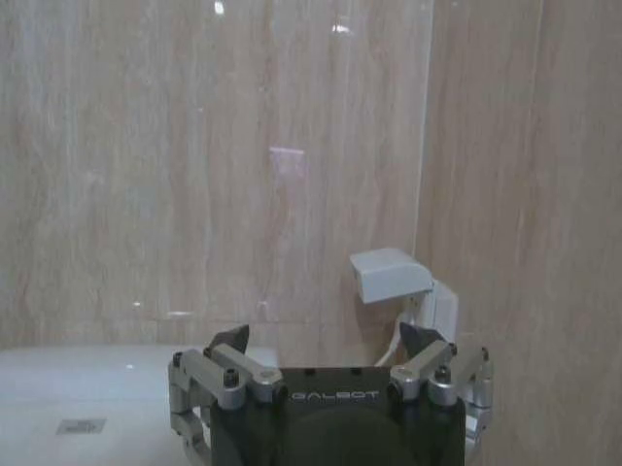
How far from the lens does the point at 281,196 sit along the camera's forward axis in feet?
1.844

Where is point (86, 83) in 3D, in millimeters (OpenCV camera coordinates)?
(-364, -186, 505)

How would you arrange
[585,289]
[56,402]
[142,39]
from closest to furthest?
[585,289]
[56,402]
[142,39]

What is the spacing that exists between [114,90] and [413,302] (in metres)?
0.543

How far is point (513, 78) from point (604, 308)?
0.229 m

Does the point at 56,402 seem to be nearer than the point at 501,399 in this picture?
Yes

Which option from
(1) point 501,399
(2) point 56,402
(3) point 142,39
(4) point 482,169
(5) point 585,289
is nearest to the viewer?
(5) point 585,289

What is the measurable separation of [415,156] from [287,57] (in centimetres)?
26.9

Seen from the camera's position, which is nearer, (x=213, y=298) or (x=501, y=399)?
(x=501, y=399)

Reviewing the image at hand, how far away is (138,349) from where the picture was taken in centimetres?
48.7

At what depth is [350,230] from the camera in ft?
1.915

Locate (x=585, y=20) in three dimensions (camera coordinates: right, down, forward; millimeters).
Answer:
(267, -159, 306)

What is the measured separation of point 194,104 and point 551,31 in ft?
1.625

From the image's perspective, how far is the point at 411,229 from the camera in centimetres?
59.9

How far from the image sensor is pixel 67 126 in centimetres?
50.8

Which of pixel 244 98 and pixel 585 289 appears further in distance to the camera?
pixel 244 98

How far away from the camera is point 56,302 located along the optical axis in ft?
1.730

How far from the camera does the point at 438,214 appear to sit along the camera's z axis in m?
0.537

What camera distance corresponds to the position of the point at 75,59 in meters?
0.501

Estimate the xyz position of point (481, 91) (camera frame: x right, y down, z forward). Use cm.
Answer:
(24.2, -15.7, 44.9)

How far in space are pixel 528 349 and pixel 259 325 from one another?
1.342 ft

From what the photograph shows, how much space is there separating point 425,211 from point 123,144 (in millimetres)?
528

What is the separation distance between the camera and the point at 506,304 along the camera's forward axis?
1.273ft
